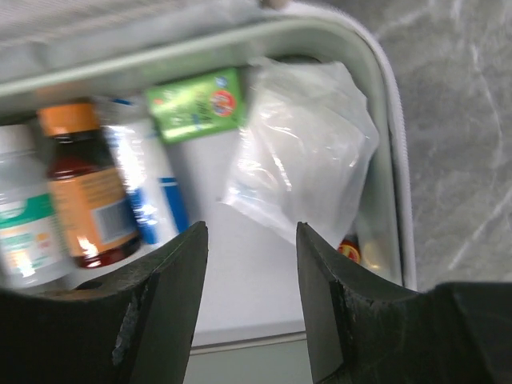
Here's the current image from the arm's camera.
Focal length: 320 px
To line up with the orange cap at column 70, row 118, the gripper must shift left.
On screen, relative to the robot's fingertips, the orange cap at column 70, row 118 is higher.
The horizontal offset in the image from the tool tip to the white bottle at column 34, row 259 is 14 centimetres to the left.
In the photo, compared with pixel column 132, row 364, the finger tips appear higher.
